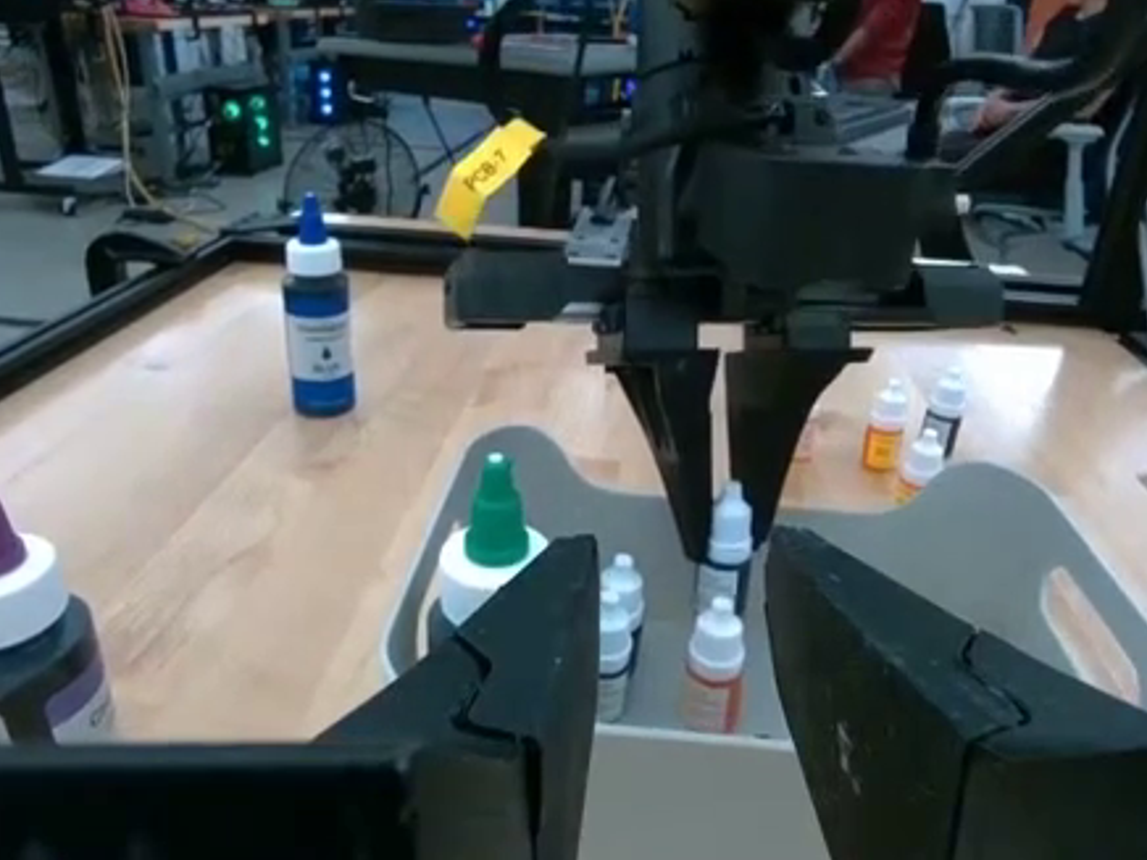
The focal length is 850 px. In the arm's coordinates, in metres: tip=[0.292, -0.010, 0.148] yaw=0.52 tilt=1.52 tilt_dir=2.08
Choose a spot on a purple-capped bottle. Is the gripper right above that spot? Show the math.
Purple-capped bottle: at (6, 661)
Where the gripper would land: below the image
Error right in the image ≈ -0.134 m
Error up in the image ≈ 0.055 m
Image right, in the arm's axes = (cos(yaw), sin(yaw)) = (cos(0.52), sin(0.52)) = (0.868, 0.497)
Image up, in the arm's axes = (-sin(yaw), cos(yaw)) = (-0.497, 0.868)
Move = error right × image right + error up × image up = -0.134 × (0.868, 0.497) + 0.055 × (-0.497, 0.868) = (-0.144, -0.019) m
New position = tip + move = (0.292, -0.010) + (-0.144, -0.019) = (0.148, -0.029) m
Distance to move = √((-0.144)² + (-0.019)²) = 0.145 m
Lined up (within 0.02 m)? 0.145 ≥ 0.02, so no
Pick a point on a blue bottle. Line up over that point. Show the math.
Blue bottle: at (317, 285)
Where the gripper would land: below the image
Error right in the image ≈ -0.148 m
Error up in the image ≈ 0.328 m
Image right, in the arm's axes = (cos(yaw), sin(yaw)) = (cos(0.52), sin(0.52)) = (0.868, 0.497)
Image up, in the arm's axes = (-sin(yaw), cos(yaw)) = (-0.497, 0.868)
Move = error right × image right + error up × image up = -0.148 × (0.868, 0.497) + 0.328 × (-0.497, 0.868) = (-0.291, 0.211) m
New position = tip + move = (0.292, -0.010) + (-0.291, 0.211) = (0.001, 0.201) m
Distance to move = √((-0.291)² + 0.211²) = 0.359 m
Lined up before moving (within 0.02 m)? 0.359 ≥ 0.02, so no
